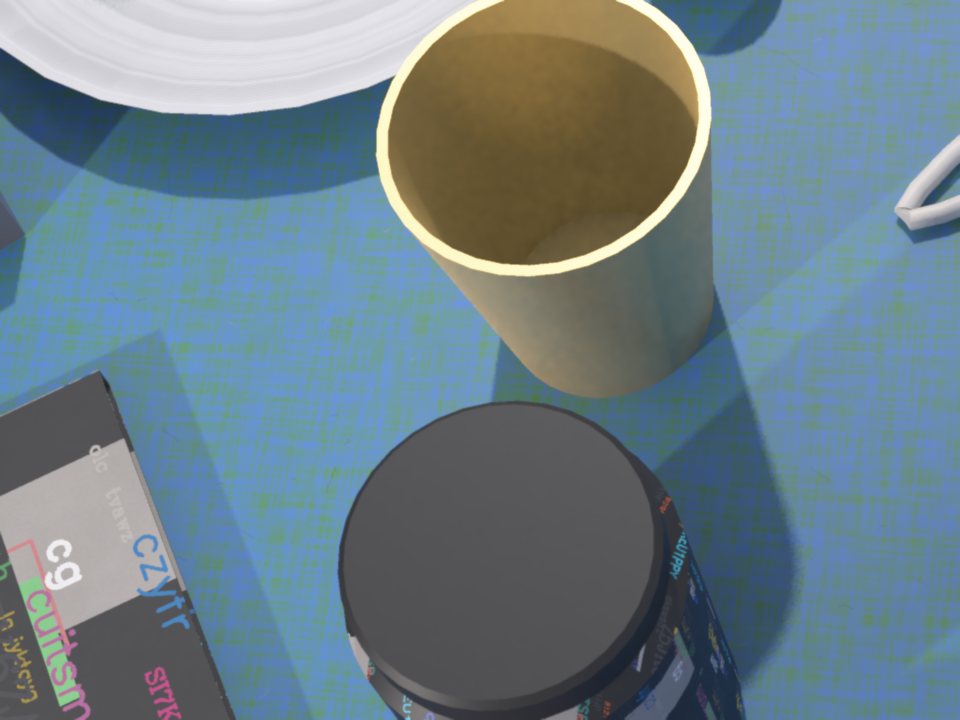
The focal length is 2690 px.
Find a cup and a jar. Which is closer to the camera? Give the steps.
Cup: at (562, 180), depth ≈ 80.9 cm
Jar: at (528, 578), depth ≈ 64.2 cm
Depths: 64.2 < 80.9
Closer: jar
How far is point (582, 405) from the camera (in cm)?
80.2
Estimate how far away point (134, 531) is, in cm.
80.3
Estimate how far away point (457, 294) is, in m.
0.827
